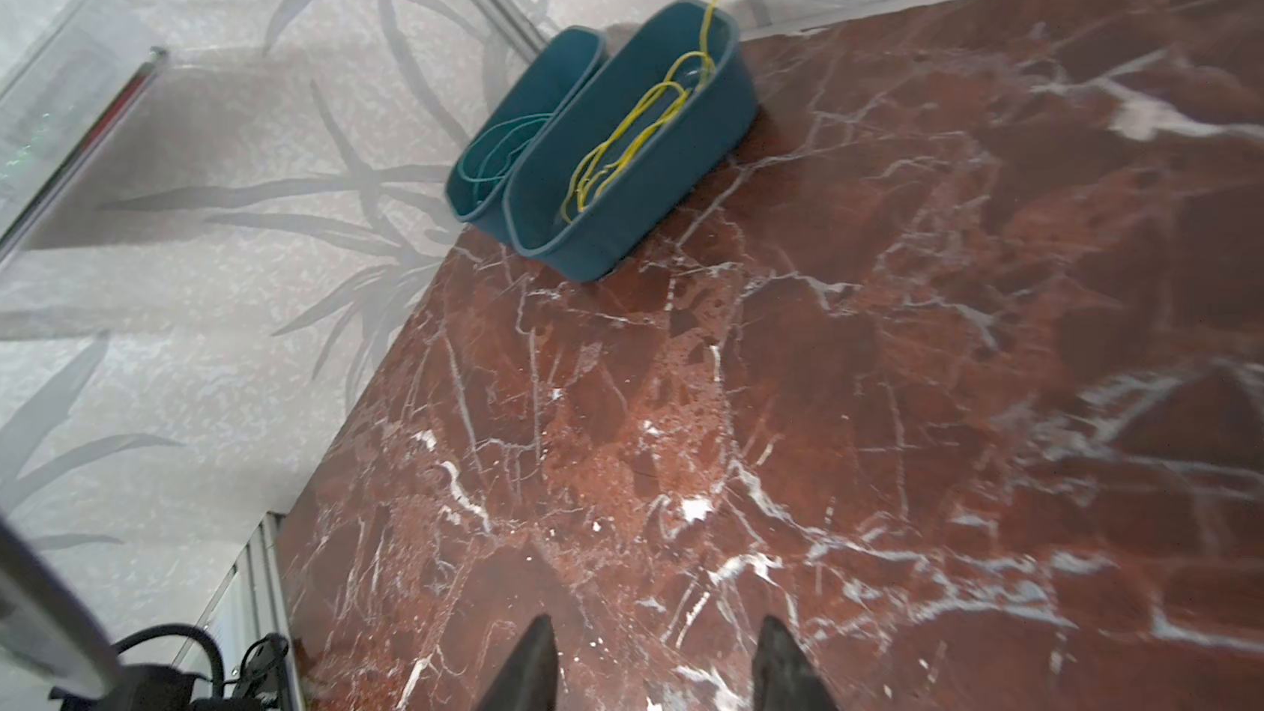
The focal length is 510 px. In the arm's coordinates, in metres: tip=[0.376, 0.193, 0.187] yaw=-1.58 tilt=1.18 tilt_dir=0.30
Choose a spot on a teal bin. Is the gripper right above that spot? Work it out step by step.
Teal bin: at (584, 246)
Spot straight below the gripper: (890, 687)
Offset right in the picture ≈ -0.151 m
Offset up in the picture ≈ 0.292 m
Picture right, in the arm's axes = (cos(yaw), sin(yaw)) = (cos(-1.58), sin(-1.58)) = (-0.009, -1.000)
Picture up, in the arm's axes = (-sin(yaw), cos(yaw)) = (1.000, -0.009)
Move = offset right × picture right + offset up × picture up = -0.151 × (-0.009, -1.000) + 0.292 × (1.000, -0.009) = (0.293, 0.148) m
Target = tip + move = (0.376, 0.193) + (0.293, 0.148) = (0.669, 0.341) m
Length of the move = √(0.293² + 0.148²) = 0.328 m
Lined up (within 0.02 m)? 0.328 ≥ 0.02, so no
